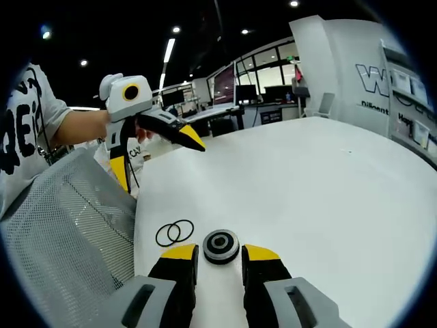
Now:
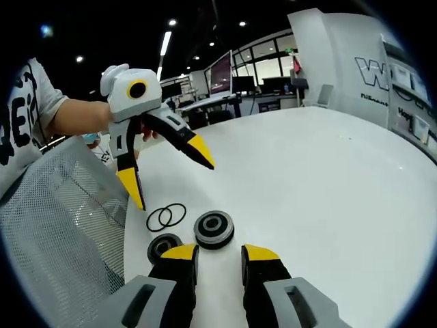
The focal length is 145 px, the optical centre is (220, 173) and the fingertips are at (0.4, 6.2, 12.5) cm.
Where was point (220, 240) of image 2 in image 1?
[226, 257]
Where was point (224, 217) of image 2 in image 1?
[231, 236]
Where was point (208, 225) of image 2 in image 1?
[216, 243]
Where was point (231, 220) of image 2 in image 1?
[237, 237]
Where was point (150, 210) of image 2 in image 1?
[158, 225]
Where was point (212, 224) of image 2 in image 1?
[219, 242]
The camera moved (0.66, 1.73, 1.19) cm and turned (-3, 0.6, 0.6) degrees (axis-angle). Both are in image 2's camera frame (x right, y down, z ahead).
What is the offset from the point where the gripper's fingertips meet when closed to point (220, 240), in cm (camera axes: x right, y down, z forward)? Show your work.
In image 1: (226, 257)
Lens distortion: too large to triangulate
Depth by eye ≈ 12.8 cm
Right of the camera ≈ -0.1 cm
Down from the camera ≈ 6.4 cm
From the fingertips = (right, down, depth) - fingertips = (-0.1, 6.4, 12.8) - (0.4, 6.2, 12.5) = (-0.5, 0.2, 0.3) cm
Would closing now pinch that exact spot? yes
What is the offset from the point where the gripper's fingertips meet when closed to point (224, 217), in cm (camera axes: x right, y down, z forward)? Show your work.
In image 1: (231, 236)
Lens distortion: too large to triangulate
Depth by eye ≈ 14.7 cm
Right of the camera ≈ 0.5 cm
Down from the camera ≈ 4.7 cm
From the fingertips = (right, down, depth) - fingertips = (0.5, 4.7, 14.7) - (0.4, 6.2, 12.5) = (0.1, -1.5, 2.2) cm
Would closing now pinch that exact spot? no
